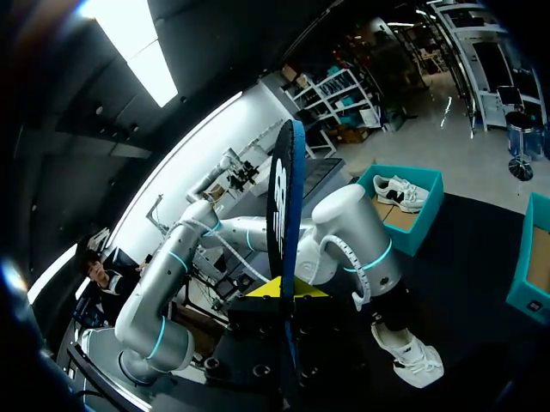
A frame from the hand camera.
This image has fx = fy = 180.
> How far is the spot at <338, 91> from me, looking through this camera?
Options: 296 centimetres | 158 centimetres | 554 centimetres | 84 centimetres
296 centimetres
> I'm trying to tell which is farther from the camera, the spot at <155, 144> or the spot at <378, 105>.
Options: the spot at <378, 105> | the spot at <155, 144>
the spot at <155, 144>
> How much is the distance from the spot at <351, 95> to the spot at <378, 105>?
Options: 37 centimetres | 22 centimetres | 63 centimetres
63 centimetres
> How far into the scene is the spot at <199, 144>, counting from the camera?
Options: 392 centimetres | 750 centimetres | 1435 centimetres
392 centimetres
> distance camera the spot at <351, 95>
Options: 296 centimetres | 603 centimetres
296 centimetres
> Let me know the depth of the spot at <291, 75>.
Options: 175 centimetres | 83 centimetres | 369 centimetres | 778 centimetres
369 centimetres
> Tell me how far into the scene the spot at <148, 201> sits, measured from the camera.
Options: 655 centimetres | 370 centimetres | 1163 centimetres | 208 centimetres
370 centimetres
